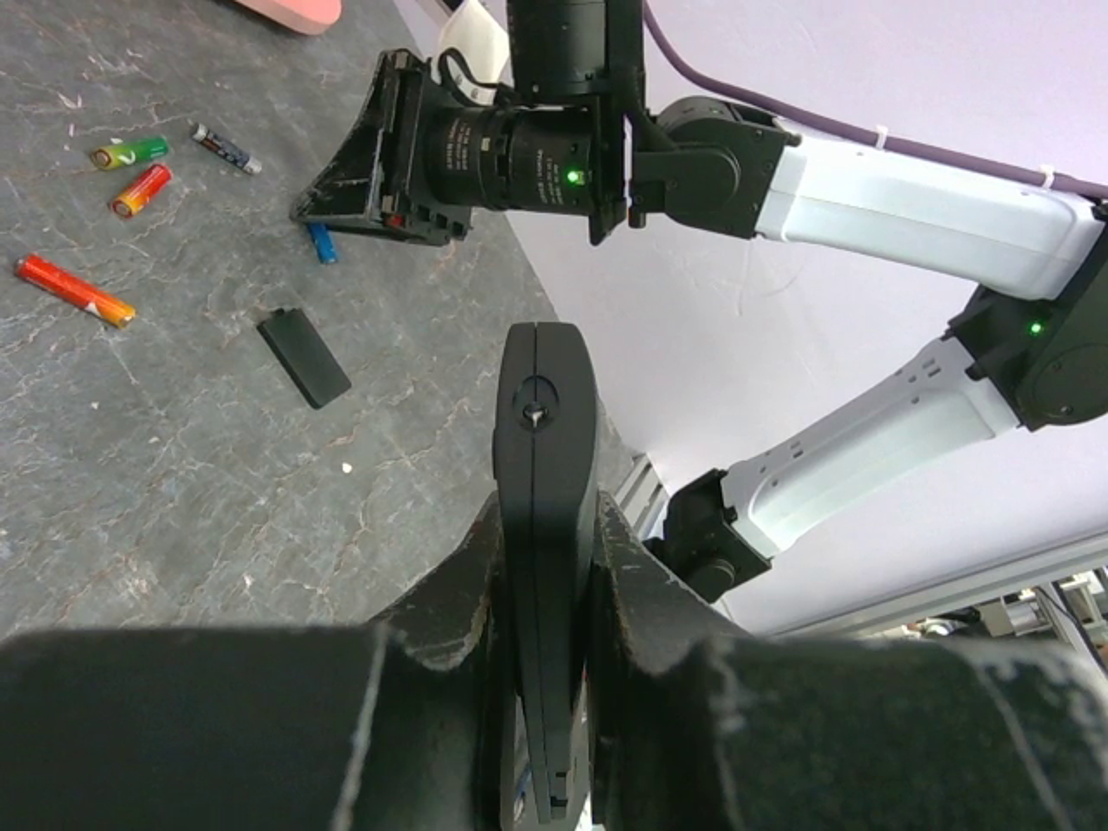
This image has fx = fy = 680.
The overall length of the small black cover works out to 57 mm.
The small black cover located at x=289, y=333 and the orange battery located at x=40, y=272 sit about 130 mm from each other.
